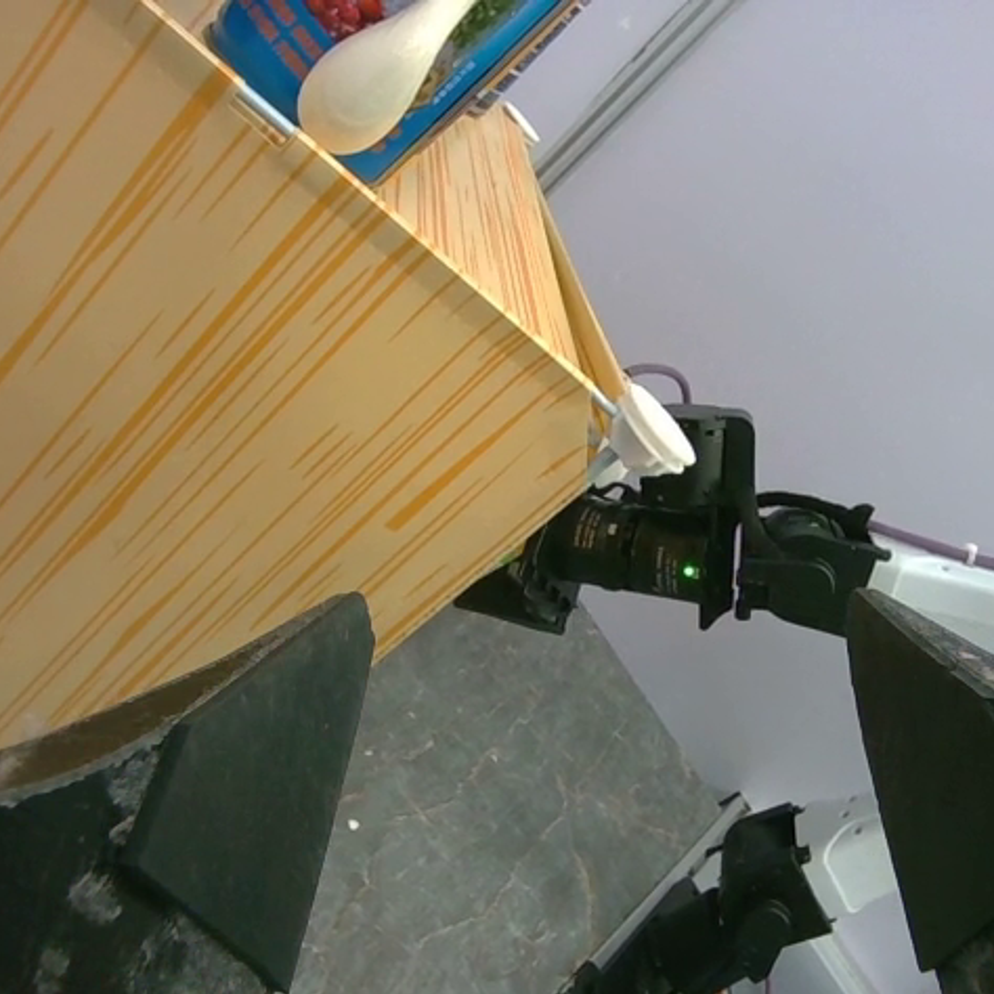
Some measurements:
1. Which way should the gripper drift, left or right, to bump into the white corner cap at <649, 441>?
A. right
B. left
A
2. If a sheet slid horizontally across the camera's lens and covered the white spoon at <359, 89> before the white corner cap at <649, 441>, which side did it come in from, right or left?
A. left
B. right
A
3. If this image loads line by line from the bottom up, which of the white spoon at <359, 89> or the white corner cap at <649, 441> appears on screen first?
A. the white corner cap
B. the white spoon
A
